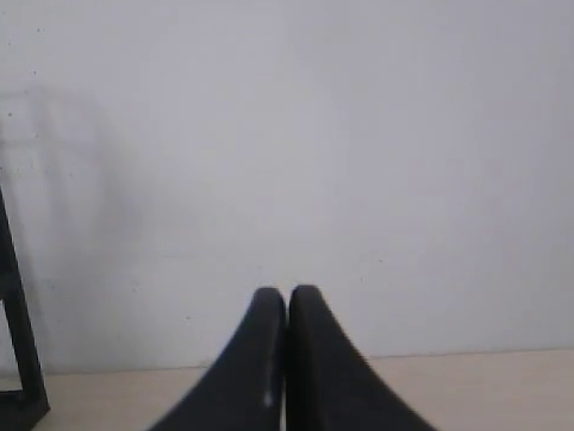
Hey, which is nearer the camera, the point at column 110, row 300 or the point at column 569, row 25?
I'd say the point at column 569, row 25.

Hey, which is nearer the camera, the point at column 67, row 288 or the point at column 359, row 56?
I'd say the point at column 359, row 56.

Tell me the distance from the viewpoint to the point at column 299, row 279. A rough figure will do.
Estimated at 0.72 metres.

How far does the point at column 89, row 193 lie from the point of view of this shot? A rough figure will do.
0.72 metres, roughly.

